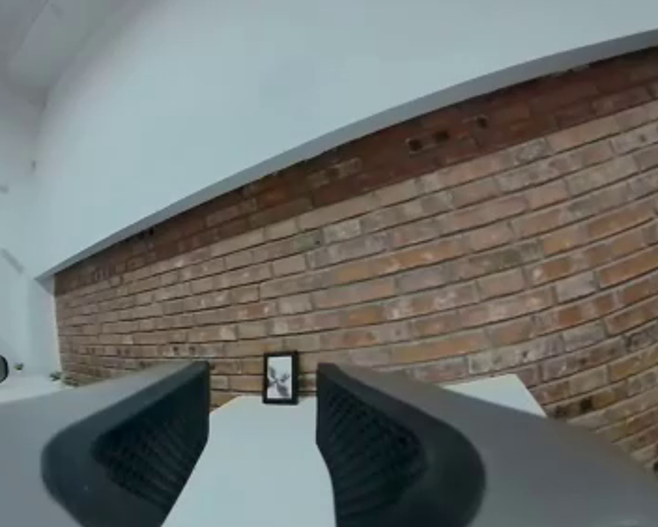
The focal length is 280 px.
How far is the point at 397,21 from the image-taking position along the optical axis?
60.2cm

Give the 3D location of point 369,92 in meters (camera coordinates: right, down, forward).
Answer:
(0.114, -0.413, 0.629)

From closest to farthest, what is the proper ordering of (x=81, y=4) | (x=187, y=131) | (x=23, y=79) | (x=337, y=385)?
(x=337, y=385), (x=187, y=131), (x=81, y=4), (x=23, y=79)

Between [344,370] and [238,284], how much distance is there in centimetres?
85.2

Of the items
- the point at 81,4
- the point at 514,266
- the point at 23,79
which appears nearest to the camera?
the point at 514,266

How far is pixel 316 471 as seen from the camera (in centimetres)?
44.3

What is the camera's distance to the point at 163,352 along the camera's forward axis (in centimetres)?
99.9

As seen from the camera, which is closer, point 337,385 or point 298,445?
point 337,385

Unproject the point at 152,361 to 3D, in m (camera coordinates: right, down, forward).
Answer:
(-0.722, 0.439, 1.018)

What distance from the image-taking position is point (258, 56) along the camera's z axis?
73.1 cm

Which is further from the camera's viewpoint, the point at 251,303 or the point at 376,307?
the point at 251,303

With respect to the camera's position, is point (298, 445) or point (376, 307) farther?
point (376, 307)

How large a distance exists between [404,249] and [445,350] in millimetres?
270

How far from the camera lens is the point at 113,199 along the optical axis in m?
0.949

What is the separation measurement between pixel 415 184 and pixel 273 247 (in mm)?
448

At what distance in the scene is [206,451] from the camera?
516mm

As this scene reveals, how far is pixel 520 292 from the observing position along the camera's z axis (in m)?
0.646

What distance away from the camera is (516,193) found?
0.650m

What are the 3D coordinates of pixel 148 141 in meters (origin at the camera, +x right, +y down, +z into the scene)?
(-0.691, -0.478, 0.884)

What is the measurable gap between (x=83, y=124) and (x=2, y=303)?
4.384ft

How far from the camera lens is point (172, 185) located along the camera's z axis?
826 mm

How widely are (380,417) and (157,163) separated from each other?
1.084 m

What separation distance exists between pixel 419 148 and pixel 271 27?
615 mm
